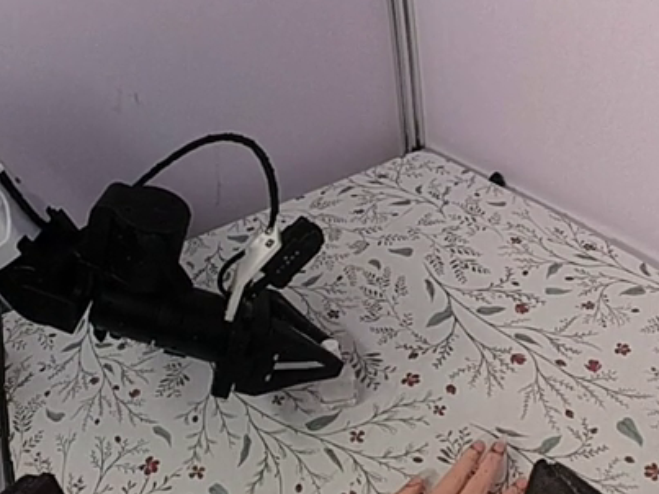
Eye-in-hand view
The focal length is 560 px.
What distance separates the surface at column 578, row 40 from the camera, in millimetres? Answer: 597 millimetres
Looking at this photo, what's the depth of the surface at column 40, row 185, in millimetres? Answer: 680 millimetres
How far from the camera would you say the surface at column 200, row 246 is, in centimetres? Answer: 75.4 centimetres
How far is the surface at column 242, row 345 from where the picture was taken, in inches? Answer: 16.2 inches
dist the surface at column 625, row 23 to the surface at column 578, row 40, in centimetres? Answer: 7.4 centimetres
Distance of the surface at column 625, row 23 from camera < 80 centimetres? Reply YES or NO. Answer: YES
